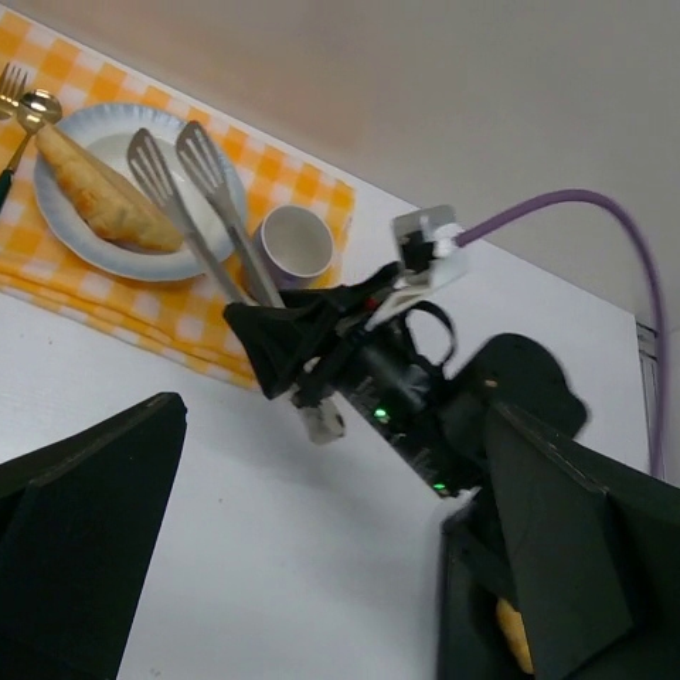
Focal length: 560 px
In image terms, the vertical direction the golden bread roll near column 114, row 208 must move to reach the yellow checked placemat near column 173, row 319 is down.
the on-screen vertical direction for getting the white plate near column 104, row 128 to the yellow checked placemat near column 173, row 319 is down
